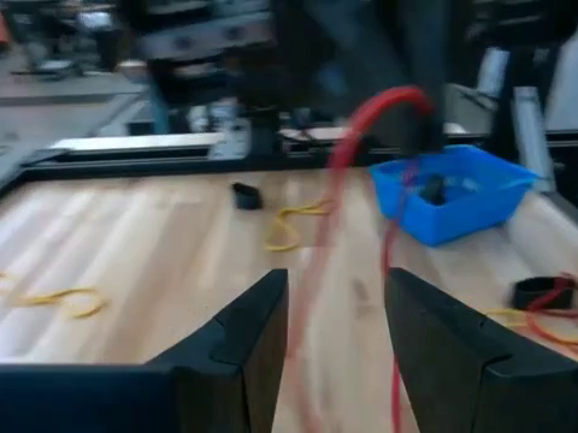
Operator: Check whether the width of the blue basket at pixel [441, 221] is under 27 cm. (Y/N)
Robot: Y.
